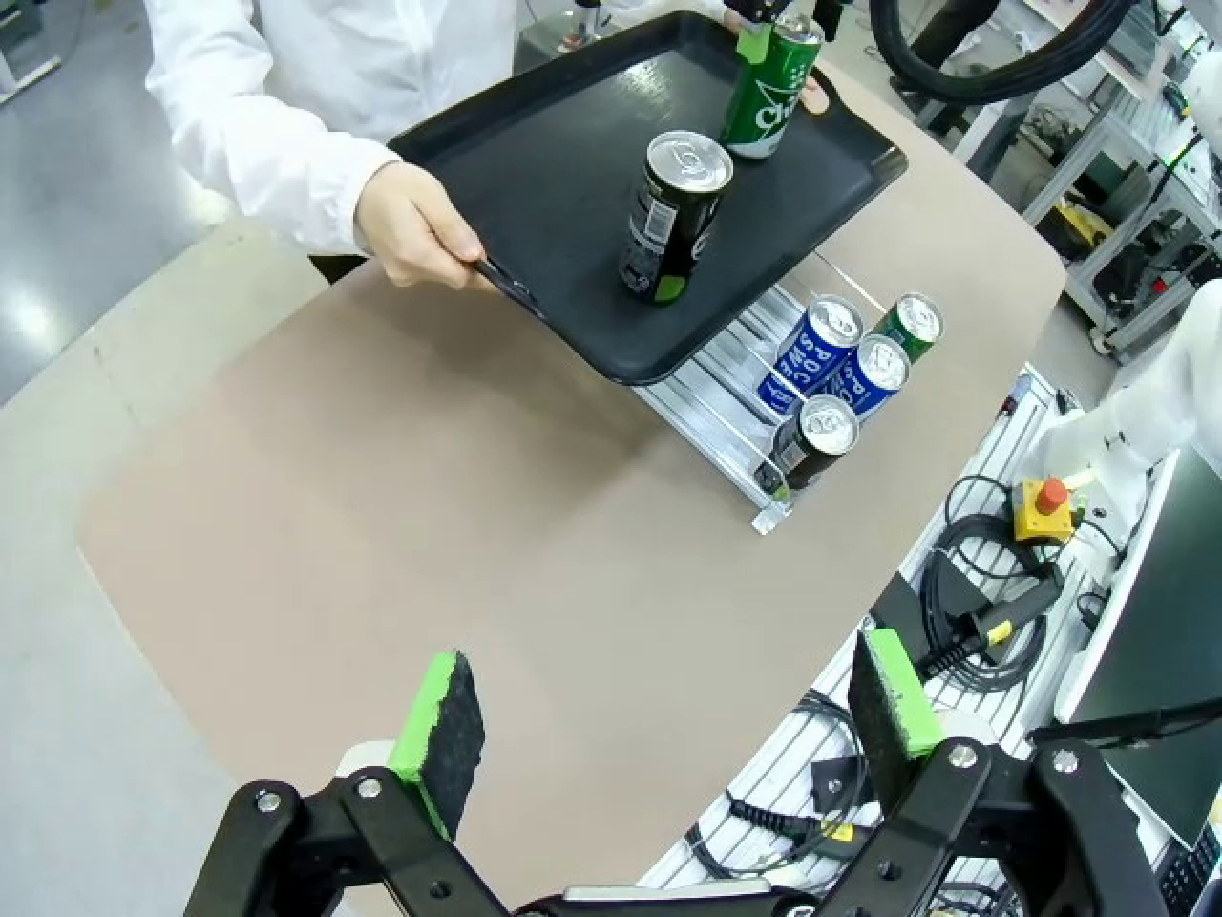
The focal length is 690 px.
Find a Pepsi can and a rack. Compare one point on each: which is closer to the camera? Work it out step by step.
Pepsi can: pixel (829, 329), depth ≈ 54.6 cm
Rack: pixel (707, 400), depth ≈ 65.7 cm
Compare the depths: 54.6 < 65.7
Closer: Pepsi can
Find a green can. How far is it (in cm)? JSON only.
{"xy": [770, 86], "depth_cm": 46.4}
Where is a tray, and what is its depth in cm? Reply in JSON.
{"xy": [537, 157], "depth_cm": 54.9}
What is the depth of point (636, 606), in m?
0.583
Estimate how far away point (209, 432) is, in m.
0.573
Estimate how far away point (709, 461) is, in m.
0.641
